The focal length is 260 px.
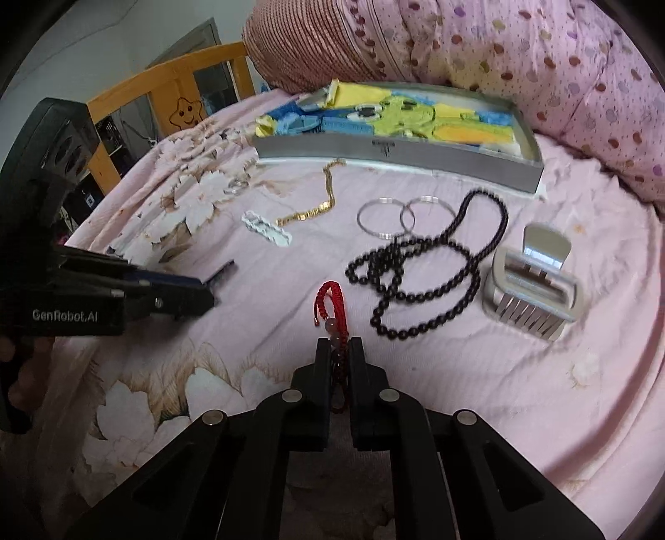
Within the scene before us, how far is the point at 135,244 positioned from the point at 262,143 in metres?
0.204

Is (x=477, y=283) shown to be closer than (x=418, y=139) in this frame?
Yes

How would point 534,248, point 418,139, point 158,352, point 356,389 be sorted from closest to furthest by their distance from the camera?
point 356,389 → point 534,248 → point 158,352 → point 418,139

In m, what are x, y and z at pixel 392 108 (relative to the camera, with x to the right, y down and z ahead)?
(0.096, -0.284, 0.347)

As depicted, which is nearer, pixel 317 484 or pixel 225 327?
pixel 317 484

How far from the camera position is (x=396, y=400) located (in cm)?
7.6

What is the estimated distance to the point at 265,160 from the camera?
30.5 cm

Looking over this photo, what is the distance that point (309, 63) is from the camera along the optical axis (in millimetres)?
393

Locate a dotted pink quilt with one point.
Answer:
(540,71)

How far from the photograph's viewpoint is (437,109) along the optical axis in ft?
1.069

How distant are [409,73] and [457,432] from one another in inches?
20.67

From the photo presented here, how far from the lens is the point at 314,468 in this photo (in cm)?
9.2

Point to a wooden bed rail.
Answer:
[166, 83]

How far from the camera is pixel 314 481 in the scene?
0.088 metres

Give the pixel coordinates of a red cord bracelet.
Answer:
(331, 299)

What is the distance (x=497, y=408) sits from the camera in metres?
0.093

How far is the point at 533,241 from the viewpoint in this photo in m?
0.113

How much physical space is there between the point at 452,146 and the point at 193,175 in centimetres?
30.5

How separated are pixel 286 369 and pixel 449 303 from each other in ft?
0.317

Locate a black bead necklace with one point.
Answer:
[428, 266]

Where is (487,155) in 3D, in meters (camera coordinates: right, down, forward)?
(0.140, -0.114, 0.183)
